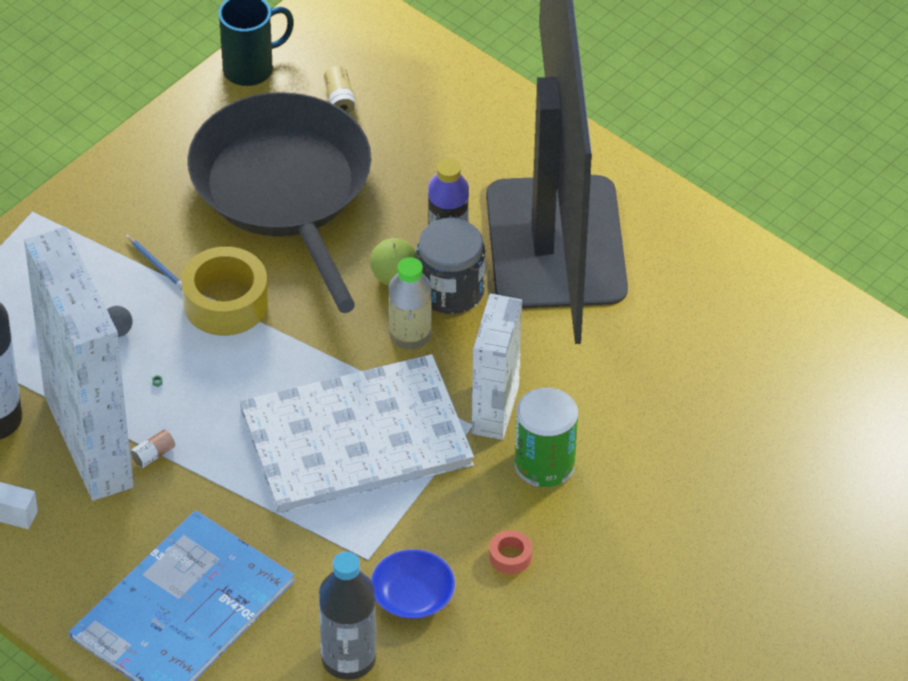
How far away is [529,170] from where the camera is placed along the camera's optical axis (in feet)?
14.913

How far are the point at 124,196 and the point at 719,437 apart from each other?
33.66 inches

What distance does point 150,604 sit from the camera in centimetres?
407.6

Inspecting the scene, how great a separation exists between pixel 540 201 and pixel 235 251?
15.46 inches

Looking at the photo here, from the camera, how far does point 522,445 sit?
4164 mm

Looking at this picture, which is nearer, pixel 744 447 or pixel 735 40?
pixel 744 447

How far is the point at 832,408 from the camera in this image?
429.2cm

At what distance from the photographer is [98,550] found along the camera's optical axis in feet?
13.592

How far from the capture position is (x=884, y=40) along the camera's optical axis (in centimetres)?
557.8

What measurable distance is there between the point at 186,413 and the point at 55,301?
331mm

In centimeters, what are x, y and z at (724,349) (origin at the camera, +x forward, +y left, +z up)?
(435.2, -34.1, -1.1)

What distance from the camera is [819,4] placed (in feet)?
18.471

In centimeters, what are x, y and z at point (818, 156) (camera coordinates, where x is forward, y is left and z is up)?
(541.3, -57.1, 28.8)

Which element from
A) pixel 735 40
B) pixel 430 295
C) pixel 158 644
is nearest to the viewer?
pixel 158 644

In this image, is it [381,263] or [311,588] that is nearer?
[311,588]

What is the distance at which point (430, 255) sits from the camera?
431.9 centimetres

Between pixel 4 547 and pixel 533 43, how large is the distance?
1.732m
